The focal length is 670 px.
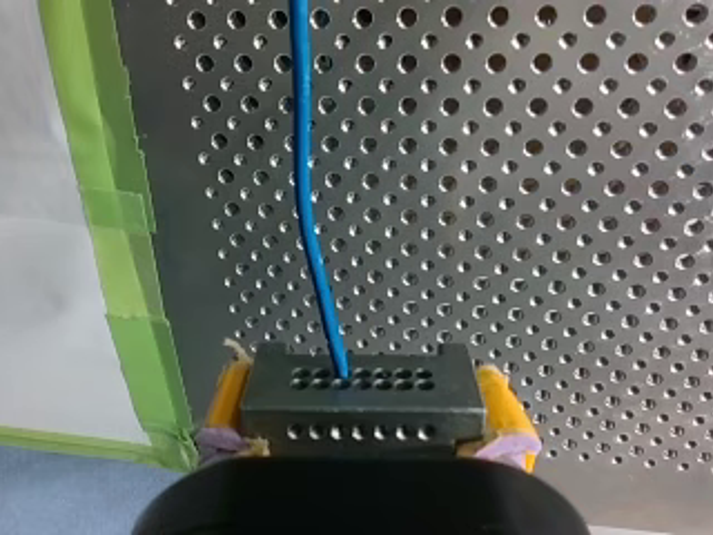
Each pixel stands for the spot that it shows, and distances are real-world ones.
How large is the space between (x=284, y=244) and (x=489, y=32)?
15.7cm

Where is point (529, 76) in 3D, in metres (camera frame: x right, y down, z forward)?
(0.078, -0.086, 0.308)

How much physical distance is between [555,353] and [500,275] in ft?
0.204

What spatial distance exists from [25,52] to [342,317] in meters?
0.221

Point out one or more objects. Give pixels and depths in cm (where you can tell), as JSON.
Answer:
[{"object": "green tape", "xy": [119, 212], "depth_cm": 39.1}, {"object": "connector", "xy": [362, 402]}, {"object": "table", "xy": [604, 224], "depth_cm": 34.2}]

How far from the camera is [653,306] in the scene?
36.3 cm

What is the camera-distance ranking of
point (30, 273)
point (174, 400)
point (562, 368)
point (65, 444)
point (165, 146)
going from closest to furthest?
point (165, 146), point (562, 368), point (30, 273), point (174, 400), point (65, 444)

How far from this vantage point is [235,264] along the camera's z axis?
396 millimetres

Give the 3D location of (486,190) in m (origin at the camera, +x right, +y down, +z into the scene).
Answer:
(0.066, -0.039, 0.343)

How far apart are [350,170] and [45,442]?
1.204 ft

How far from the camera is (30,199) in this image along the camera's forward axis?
403mm

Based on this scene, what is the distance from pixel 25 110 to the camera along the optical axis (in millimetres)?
369

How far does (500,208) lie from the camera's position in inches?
13.60

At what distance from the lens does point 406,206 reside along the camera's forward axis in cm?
35.4

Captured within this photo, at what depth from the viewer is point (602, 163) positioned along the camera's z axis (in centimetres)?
32.2

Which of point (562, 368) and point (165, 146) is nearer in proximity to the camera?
point (165, 146)

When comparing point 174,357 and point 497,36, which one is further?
point 174,357

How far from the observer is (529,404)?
41.3cm
